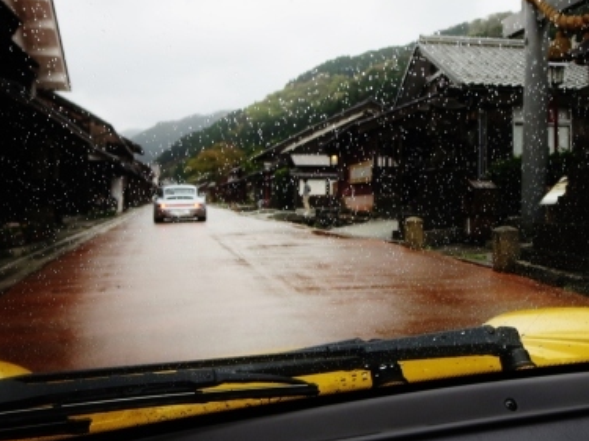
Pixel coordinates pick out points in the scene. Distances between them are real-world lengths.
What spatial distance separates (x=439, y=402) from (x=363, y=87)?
40455 mm

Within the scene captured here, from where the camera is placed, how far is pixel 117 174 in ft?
145

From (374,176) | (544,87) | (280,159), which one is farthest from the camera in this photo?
(280,159)

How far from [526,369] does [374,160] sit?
79.4ft

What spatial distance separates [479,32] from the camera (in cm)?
3267

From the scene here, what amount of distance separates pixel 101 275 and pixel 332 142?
2379 cm

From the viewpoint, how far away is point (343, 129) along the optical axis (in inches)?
1092

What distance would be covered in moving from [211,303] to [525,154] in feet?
20.8

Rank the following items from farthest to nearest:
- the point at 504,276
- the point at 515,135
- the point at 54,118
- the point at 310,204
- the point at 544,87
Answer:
the point at 310,204
the point at 515,135
the point at 54,118
the point at 544,87
the point at 504,276

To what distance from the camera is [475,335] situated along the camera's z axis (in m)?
1.84

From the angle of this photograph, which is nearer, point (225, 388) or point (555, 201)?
point (225, 388)

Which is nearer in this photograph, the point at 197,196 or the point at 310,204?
the point at 197,196

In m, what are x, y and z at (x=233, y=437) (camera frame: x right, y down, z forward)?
(-0.12, 0.45, 1.38)

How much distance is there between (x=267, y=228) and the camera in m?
23.4

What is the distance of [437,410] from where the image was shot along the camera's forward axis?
147 cm

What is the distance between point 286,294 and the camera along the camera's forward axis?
778cm

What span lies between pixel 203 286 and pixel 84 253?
6398mm

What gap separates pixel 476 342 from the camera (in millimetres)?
1743

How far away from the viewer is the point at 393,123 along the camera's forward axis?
21.0 metres

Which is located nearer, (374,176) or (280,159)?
(374,176)

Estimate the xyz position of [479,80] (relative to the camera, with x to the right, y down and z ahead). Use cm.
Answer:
(585, -441, 1895)

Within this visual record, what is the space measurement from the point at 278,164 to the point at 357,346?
4665cm

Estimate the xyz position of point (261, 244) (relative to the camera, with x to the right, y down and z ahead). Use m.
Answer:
(-0.79, 0.57, 15.97)
